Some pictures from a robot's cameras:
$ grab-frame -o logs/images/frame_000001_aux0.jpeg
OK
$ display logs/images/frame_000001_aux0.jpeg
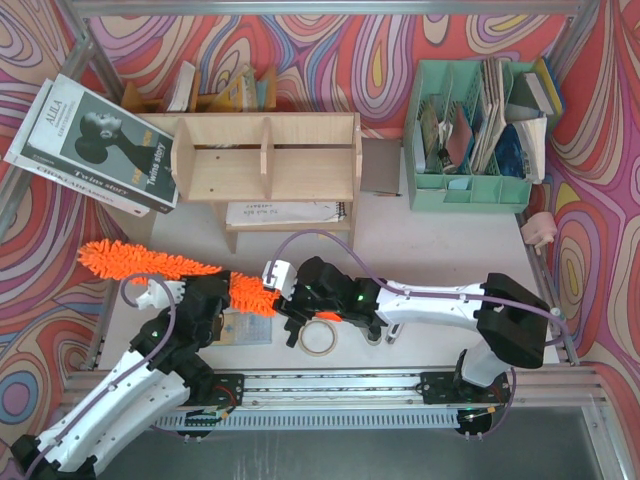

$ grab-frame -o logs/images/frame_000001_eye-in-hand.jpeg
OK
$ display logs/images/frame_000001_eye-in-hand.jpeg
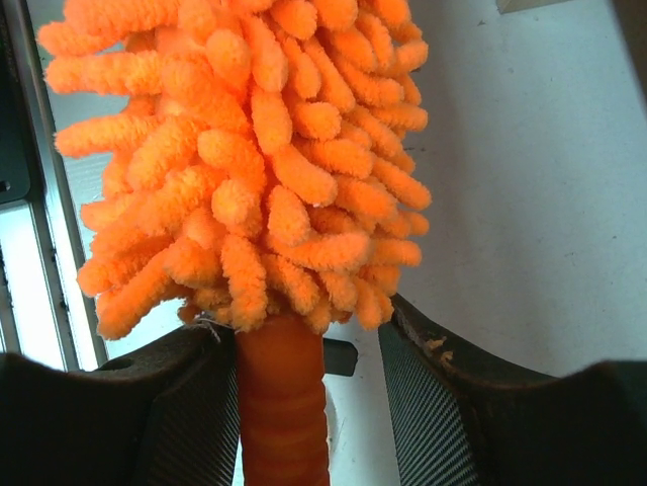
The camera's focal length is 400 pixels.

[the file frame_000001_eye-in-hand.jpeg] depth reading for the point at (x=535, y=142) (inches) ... 10.8
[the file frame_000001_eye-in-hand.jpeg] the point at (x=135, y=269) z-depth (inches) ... 3.7
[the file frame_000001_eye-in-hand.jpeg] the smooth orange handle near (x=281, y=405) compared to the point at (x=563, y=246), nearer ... smooth orange handle near (x=281, y=405)
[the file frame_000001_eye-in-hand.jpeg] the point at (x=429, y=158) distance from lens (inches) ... 10.5
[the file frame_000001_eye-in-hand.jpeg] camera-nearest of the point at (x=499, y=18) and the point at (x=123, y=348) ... point at (x=123, y=348)
